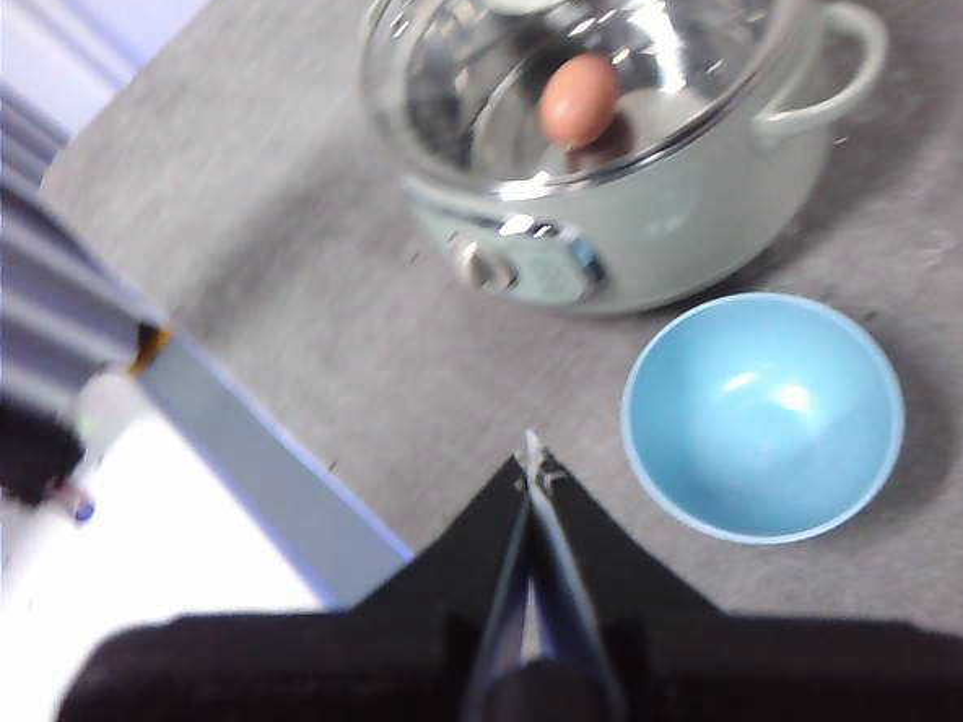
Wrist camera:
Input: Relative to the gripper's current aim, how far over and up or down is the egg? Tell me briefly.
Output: To point right at the egg, I need to shift 2.7cm right and 4.3cm up.
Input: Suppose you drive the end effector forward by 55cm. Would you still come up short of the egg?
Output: No.
